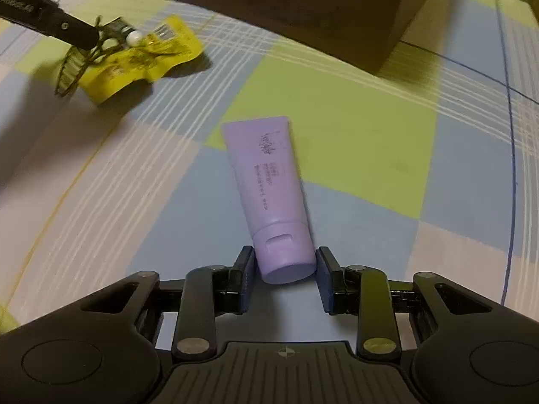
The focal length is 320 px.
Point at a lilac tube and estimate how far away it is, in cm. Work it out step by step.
Location: (268, 183)
Edge pixels: (242, 206), (303, 193)
Span in the image = √((303 - 242)² + (206 - 193)²) = 62 px
Real span ≈ 2.9 cm
Distance from the camera = focal length × real span / span in the image = 320 × 2.9 / 62 = 15.0 cm
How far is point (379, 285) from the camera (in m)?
0.085
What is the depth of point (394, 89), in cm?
23.6
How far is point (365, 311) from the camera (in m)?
0.072
